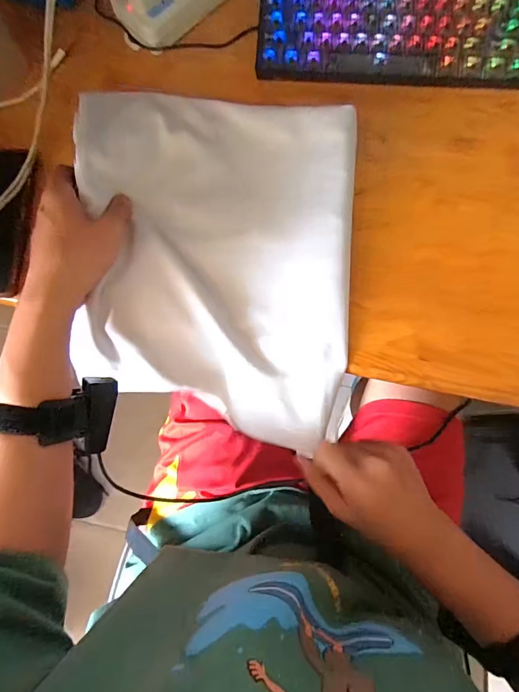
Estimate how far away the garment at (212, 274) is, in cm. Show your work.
Endpoints: (299, 106), (301, 455)
Physical span ≈ 35.1 cm
Span in the image = √((301 − 299)² + (455 − 106)²) = 349 px
Focal length ≈ 390 px
Distance from the camera = focal length × physical span ÷ span in the image = 390 × 35.1 ÷ 349 = 39.2 cm
